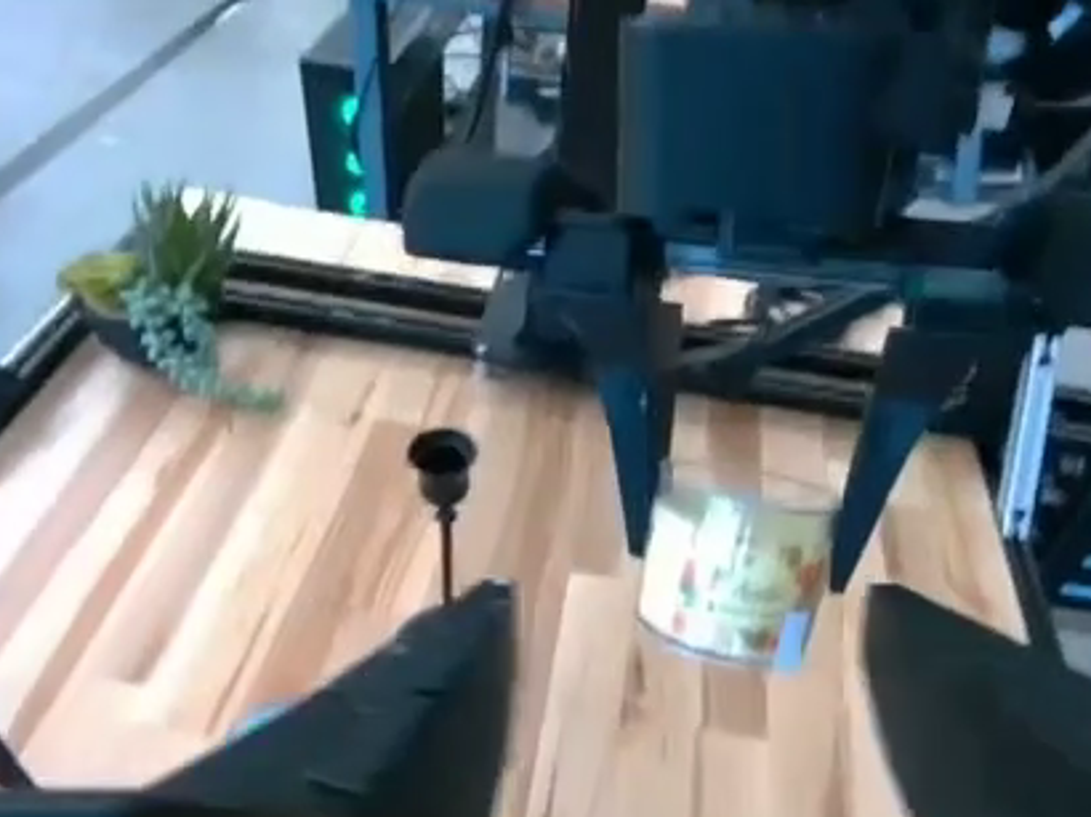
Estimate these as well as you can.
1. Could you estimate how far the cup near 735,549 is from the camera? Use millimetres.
214 mm.
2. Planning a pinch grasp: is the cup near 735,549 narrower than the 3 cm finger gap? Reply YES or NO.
NO.
